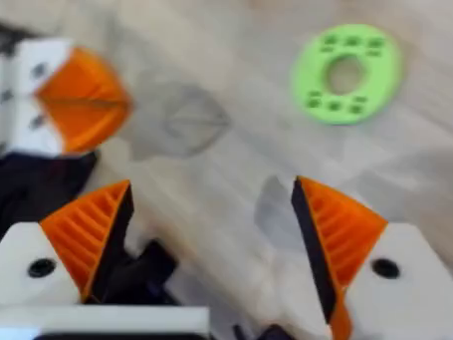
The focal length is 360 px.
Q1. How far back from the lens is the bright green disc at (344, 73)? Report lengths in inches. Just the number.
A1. 13.4

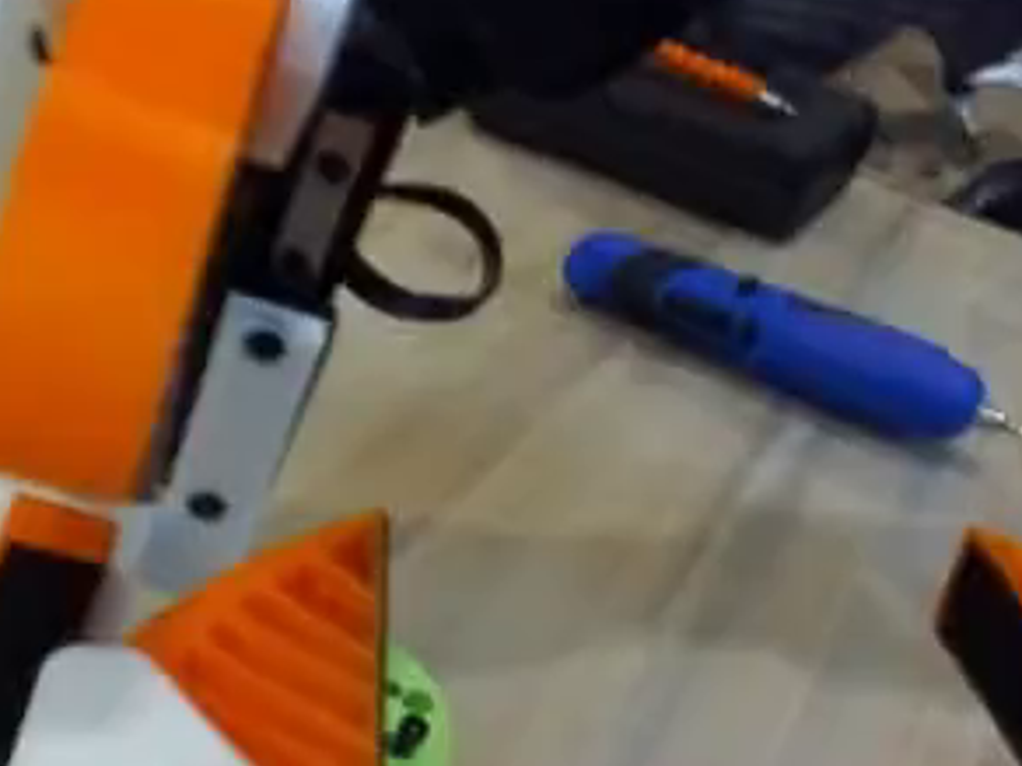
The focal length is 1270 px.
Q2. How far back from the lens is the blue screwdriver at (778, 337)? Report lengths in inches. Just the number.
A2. 23.4

